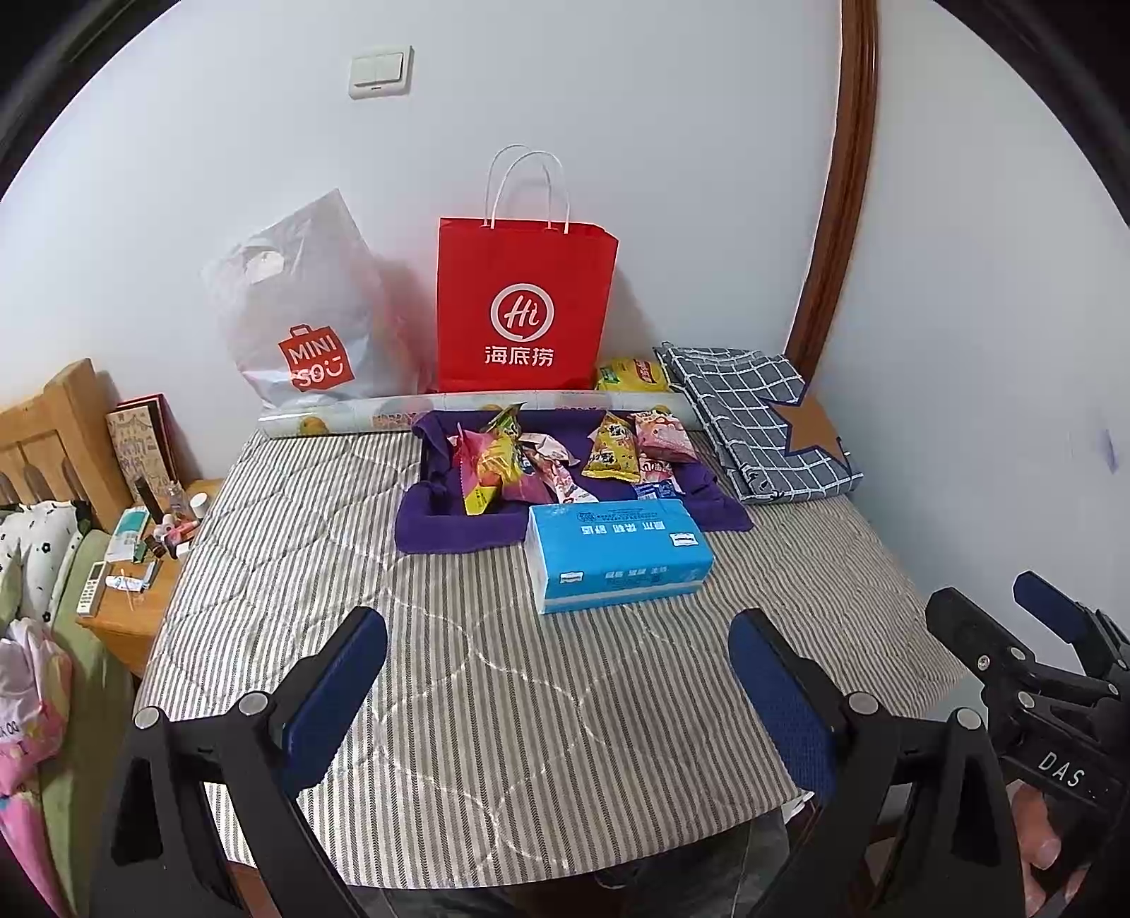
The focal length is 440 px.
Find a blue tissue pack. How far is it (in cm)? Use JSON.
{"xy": [609, 553], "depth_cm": 35.5}
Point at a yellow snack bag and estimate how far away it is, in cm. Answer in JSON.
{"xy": [614, 457], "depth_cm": 50.5}
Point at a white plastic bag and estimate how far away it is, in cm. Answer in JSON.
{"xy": [311, 326], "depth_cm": 45.0}
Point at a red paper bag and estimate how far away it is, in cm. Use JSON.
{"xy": [520, 288], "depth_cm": 51.9}
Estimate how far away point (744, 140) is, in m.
0.496
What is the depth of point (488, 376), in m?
0.598
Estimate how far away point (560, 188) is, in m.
0.530
